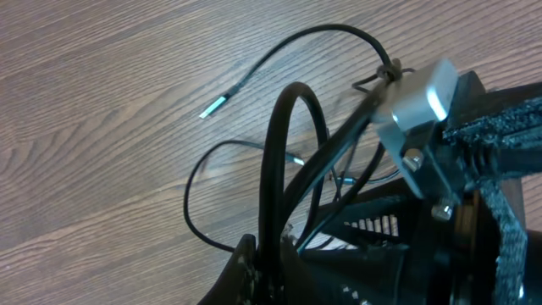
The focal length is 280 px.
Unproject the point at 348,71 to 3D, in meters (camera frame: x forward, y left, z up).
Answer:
(0.376, -0.105, 0.112)

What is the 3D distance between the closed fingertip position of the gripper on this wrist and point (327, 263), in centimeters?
4.8

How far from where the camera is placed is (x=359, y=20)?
1.224ft

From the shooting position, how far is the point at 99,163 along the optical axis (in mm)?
371

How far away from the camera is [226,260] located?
384 millimetres

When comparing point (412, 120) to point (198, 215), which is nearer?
point (412, 120)

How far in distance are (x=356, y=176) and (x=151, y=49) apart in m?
0.33

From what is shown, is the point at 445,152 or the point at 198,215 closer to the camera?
the point at 445,152

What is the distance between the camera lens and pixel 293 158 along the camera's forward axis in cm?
37.9

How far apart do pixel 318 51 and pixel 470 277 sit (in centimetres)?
33.0

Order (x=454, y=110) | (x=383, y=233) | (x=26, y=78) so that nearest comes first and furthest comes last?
(x=454, y=110)
(x=383, y=233)
(x=26, y=78)

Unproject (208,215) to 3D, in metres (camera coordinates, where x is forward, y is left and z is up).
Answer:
(0.380, 0.087, -0.086)

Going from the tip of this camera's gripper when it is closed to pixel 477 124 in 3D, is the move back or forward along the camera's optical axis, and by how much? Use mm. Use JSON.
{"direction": "back", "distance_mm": 18}

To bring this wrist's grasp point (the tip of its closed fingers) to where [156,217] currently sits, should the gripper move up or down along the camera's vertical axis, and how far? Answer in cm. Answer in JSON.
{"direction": "down", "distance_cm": 5.5}

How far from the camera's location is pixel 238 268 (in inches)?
2.69

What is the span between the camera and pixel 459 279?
4.00 inches

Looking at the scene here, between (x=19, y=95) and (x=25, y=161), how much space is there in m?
0.09

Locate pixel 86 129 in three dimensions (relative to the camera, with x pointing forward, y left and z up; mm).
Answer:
(369, 250, 32)

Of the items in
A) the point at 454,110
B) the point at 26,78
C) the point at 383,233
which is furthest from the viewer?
the point at 26,78

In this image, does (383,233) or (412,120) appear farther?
(383,233)

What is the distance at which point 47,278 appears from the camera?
0.38 metres

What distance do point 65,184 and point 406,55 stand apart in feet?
1.64

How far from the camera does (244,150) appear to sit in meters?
0.38

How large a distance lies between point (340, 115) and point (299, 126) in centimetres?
5.9

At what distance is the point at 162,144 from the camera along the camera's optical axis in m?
0.37

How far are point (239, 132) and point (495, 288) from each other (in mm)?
315

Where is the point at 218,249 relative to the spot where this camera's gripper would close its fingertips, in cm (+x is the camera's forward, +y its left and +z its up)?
(28.8, 7.4, -10.1)
